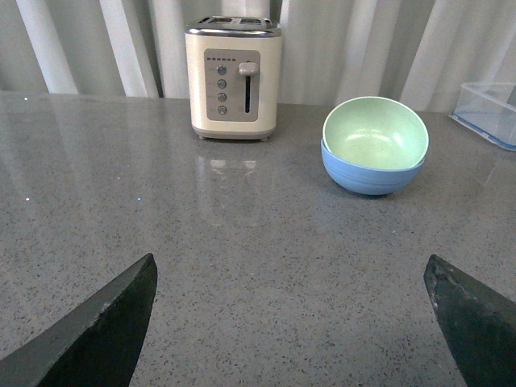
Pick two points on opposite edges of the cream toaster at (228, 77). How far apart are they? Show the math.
True size ≈ 14.3 cm
Edges: (188, 76), (278, 79)
Size in the image = √((278 - 188)² + (79 - 76)²) = 90 px
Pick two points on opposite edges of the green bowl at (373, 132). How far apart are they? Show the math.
True size ≈ 13.1 cm
Edges: (325, 122), (428, 142)
Size in the image = √((428 - 325)² + (142 - 122)²) = 105 px
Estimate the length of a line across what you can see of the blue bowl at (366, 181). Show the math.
True size ≈ 11.0 cm
Edges: (323, 163), (411, 180)
Size in the image = √((411 - 323)² + (180 - 163)²) = 90 px
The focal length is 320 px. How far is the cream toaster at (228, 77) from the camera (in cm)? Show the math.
Depth = focal length × true size / size in the image = 320 × 14.3 / 90 = 50.8 cm
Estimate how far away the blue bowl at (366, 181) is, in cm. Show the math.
Depth = focal length × true size / size in the image = 320 × 11.0 / 90 = 39.1 cm
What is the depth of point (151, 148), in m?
0.539
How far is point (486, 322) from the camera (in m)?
0.076
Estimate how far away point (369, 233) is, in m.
0.365
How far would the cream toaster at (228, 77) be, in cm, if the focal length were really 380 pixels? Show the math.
Depth = focal length × true size / size in the image = 380 × 14.3 / 90 = 60.4 cm
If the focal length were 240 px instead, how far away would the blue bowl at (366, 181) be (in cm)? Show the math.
Depth = focal length × true size / size in the image = 240 × 11.0 / 90 = 29.3 cm
